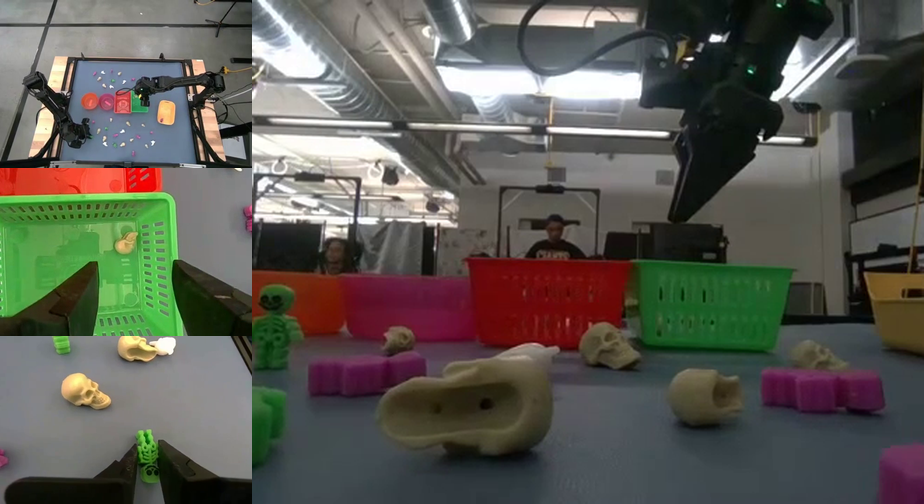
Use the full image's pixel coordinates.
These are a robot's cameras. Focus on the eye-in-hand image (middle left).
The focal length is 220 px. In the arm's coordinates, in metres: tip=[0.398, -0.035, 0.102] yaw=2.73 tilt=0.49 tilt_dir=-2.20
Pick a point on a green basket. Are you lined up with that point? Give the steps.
Green basket: at (63, 271)
Where the gripper would land: (111, 269)
Gap right in the picture: about -0.045 m
Gap up in the picture: about -0.002 m
Picture right, in the arm's axes = (cos(yaw), sin(yaw)) = (cos(2.73), sin(2.73)) = (-0.916, 0.400)
Picture up, in the arm's axes = (-sin(yaw), cos(yaw)) = (-0.400, -0.916)
Move = gap right * picture right + gap up * picture up = -0.045 * (-0.916, 0.400) + (-0.002) * (-0.400, -0.916) = (0.042, -0.016) m
New position = tip + move = (0.398, -0.035) + (0.042, -0.016) = (0.440, -0.051) m
Length of the move = sqrt(0.042^2 + (-0.016)^2) = 0.045 m
Lined up (within 0.02 m)? 0.045 >= 0.02, so no
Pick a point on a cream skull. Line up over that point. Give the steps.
Cream skull: at (125, 242)
Where the gripper would land: (111, 269)
Gap right in the picture: about 0.011 m
Gap up in the picture: about 0.024 m
Picture right, in the arm's axes = (cos(yaw), sin(yaw)) = (cos(2.73), sin(2.73)) = (-0.916, 0.400)
Picture up, in the arm's axes = (-sin(yaw), cos(yaw)) = (-0.400, -0.916)
Move = gap right * picture right + gap up * picture up = 0.011 * (-0.916, 0.400) + 0.024 * (-0.400, -0.916) = (-0.020, -0.018) m
New position = tip + move = (0.398, -0.035) + (-0.020, -0.018) = (0.378, -0.053) m
Length of the move = sqrt((-0.020)^2 + (-0.018)^2) = 0.027 m
Already lined up (within 0.02 m)? 0.027 >= 0.02, so no
